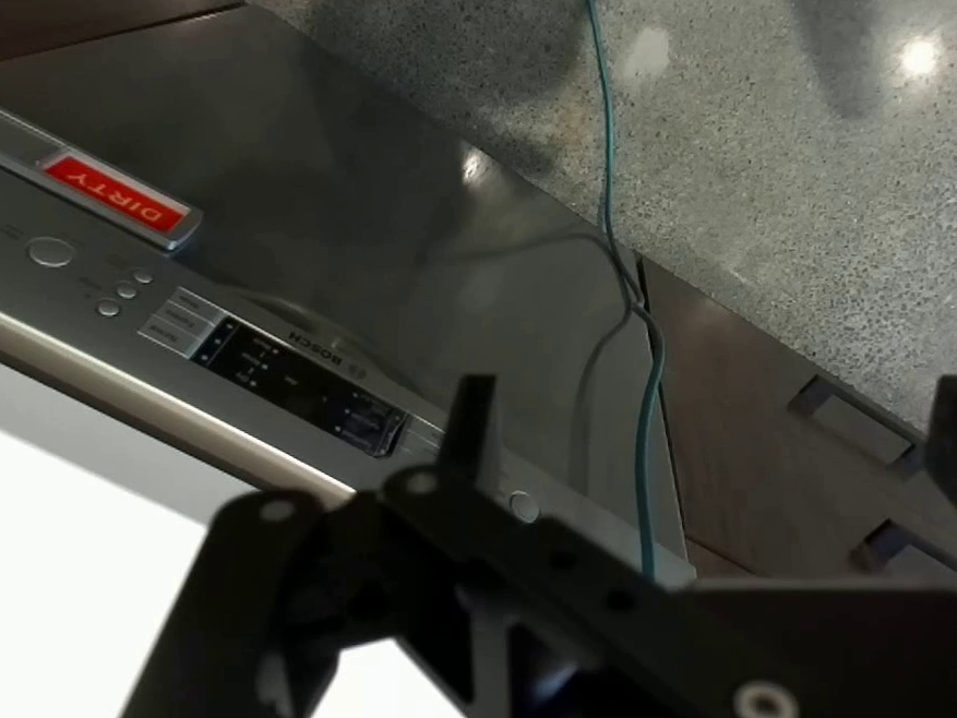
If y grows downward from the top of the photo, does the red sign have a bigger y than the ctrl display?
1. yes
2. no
2. no
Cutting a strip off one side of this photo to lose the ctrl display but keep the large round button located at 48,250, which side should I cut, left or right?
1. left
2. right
2. right
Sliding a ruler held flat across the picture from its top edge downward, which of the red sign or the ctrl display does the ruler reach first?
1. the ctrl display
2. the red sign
2. the red sign
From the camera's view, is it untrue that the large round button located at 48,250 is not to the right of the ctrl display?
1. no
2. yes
1. no
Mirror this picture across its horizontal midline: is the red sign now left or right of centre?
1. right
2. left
2. left
